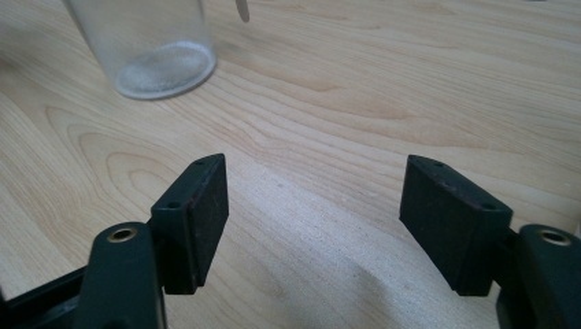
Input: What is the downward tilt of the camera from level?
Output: about 49 degrees
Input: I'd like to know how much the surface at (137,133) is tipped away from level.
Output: about 0 degrees
